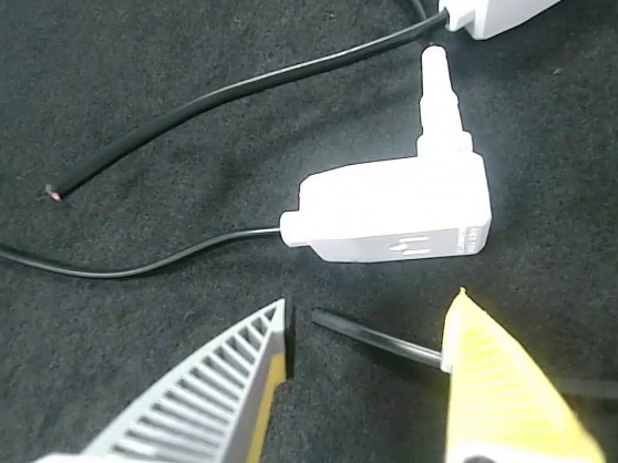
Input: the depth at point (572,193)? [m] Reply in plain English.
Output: I'd say 0.150 m.
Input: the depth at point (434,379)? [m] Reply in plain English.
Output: I'd say 0.146 m.
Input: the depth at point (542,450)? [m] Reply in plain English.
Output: I'd say 0.081 m.
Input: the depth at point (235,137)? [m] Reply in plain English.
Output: I'd say 0.187 m.
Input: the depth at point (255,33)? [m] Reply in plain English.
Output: I'd say 0.197 m.
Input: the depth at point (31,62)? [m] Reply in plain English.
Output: I'd say 0.223 m.
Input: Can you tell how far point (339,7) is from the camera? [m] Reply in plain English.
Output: Somewhere near 0.191 m.
